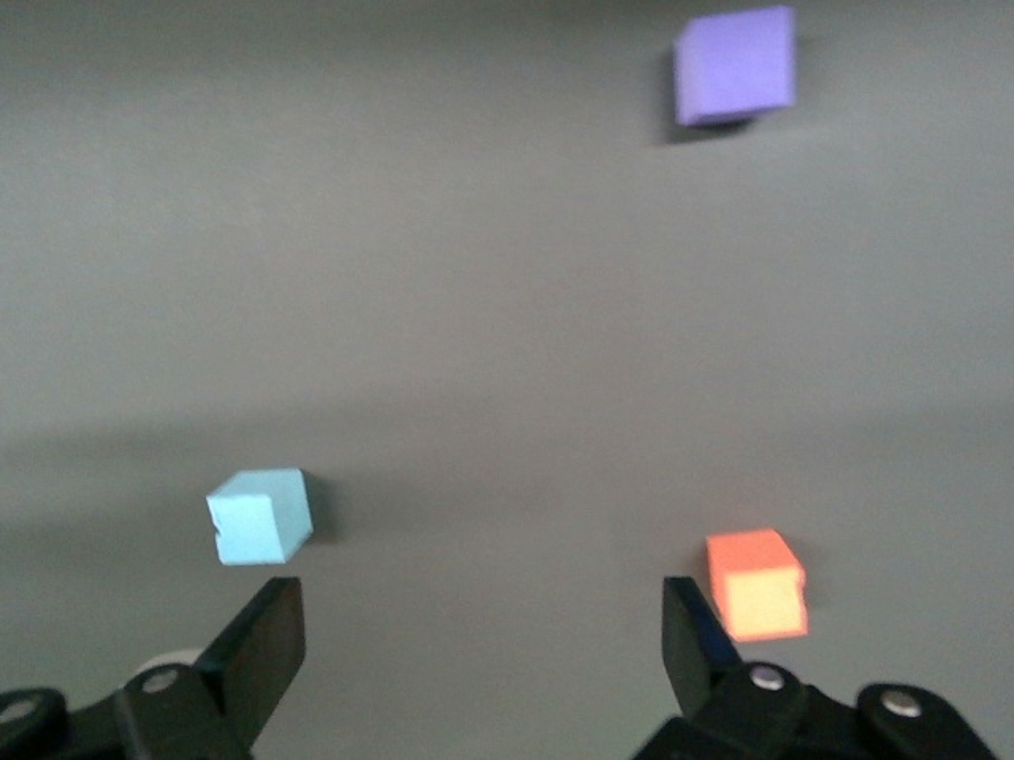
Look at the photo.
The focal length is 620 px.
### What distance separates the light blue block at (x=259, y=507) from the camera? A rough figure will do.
around 0.51 m

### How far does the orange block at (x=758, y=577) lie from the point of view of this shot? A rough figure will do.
around 0.50 m

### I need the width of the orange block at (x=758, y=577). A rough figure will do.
around 0.08 m

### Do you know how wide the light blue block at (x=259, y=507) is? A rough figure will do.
around 0.08 m

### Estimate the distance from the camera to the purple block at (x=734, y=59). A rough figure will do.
around 0.41 m

